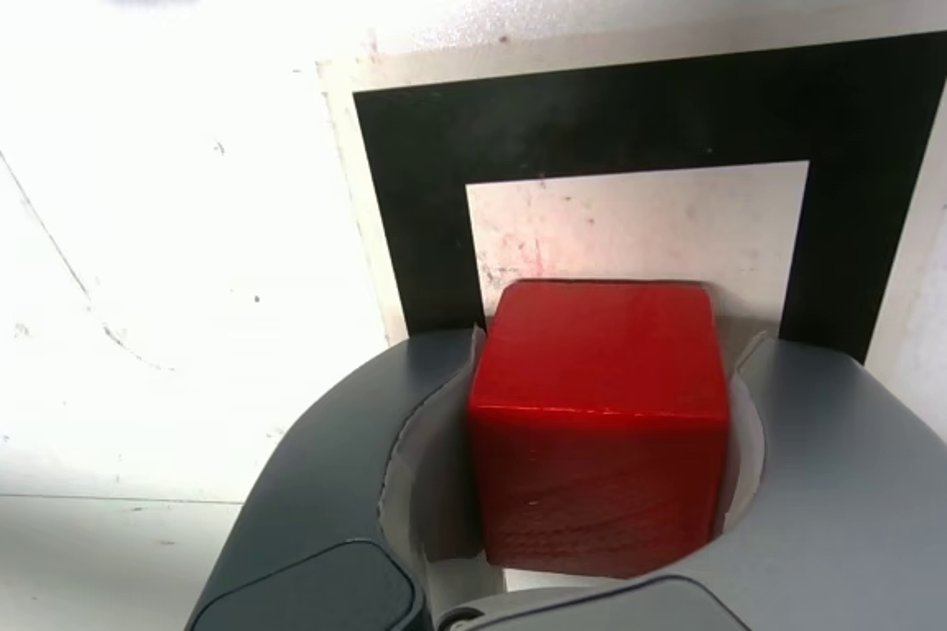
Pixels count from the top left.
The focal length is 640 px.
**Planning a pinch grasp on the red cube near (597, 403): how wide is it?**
about 3.9cm

